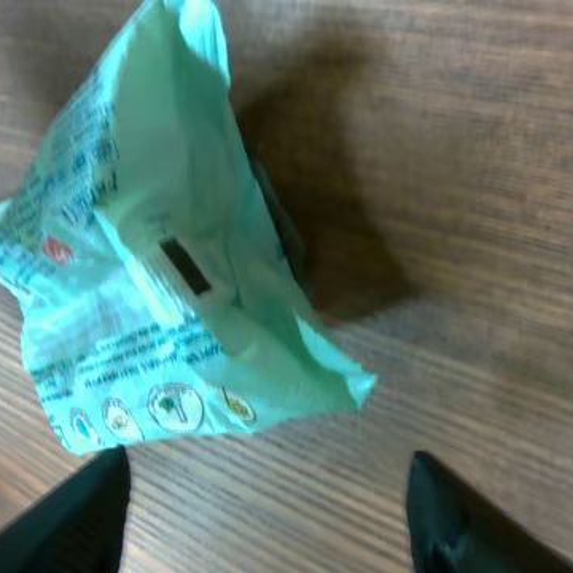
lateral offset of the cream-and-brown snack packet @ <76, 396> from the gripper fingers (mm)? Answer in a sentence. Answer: This photo doesn't show any cream-and-brown snack packet.
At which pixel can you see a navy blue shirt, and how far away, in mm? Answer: I don't see any navy blue shirt in this image.
